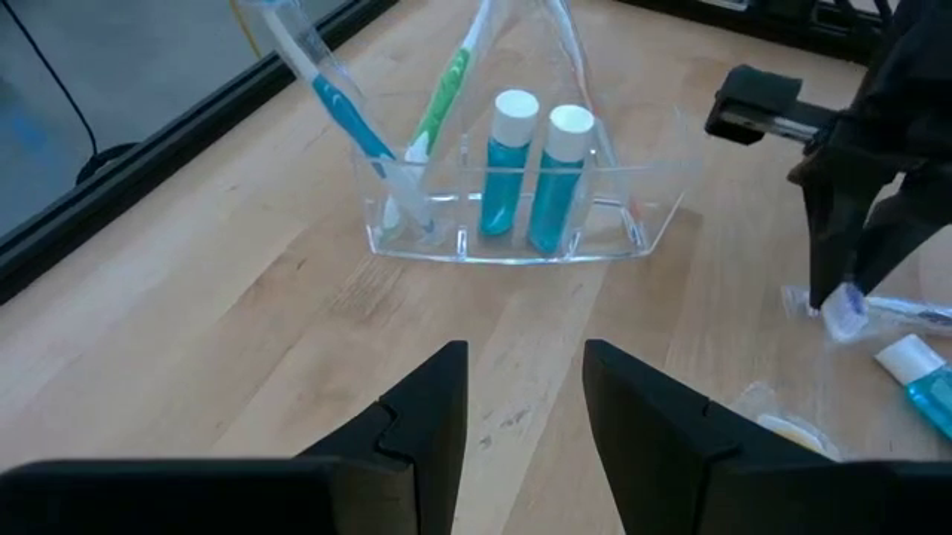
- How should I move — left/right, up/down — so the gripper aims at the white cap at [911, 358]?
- The offset is 22.3 cm to the right and 7.6 cm down.
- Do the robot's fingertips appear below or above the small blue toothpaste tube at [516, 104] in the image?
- The robot's fingertips appear below the small blue toothpaste tube at [516, 104] in the image.
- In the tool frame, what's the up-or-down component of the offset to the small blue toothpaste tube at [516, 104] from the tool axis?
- Estimate: 5.2 cm up.
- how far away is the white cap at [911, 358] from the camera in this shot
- Approximately 25.8 cm.
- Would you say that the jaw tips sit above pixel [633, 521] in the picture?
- Yes.
